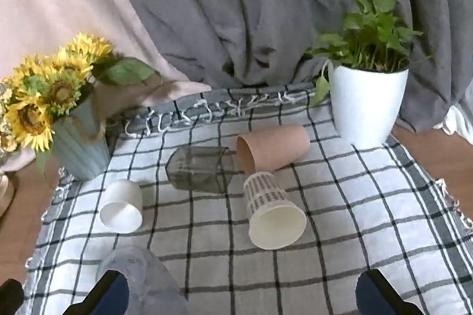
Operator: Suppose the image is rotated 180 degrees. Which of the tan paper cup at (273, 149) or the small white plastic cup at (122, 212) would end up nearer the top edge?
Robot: the small white plastic cup
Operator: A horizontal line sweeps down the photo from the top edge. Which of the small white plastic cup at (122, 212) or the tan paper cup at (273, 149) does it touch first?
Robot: the tan paper cup
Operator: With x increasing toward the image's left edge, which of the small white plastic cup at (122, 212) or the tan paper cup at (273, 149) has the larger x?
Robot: the small white plastic cup
